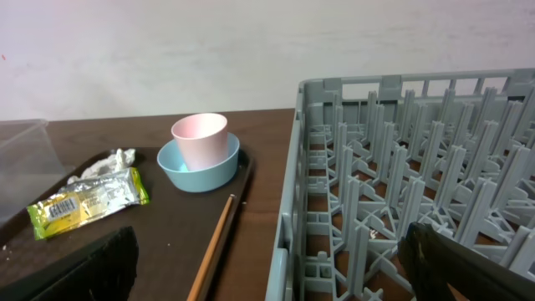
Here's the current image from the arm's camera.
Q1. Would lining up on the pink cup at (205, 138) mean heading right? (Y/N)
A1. N

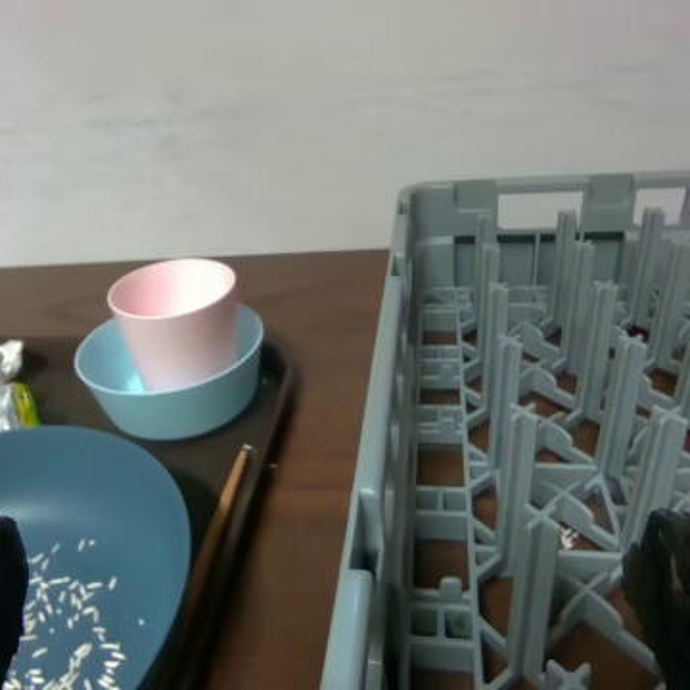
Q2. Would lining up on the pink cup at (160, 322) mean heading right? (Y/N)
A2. N

